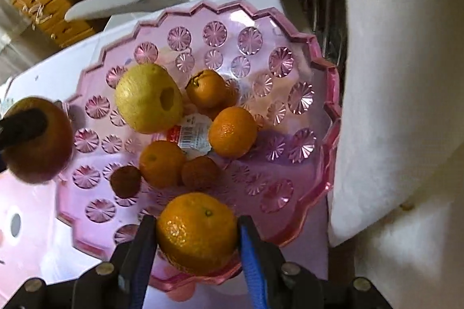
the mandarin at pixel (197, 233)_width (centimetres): 4.0
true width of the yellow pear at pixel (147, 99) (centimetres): 5.9
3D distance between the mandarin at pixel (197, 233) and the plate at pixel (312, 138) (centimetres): 11.4
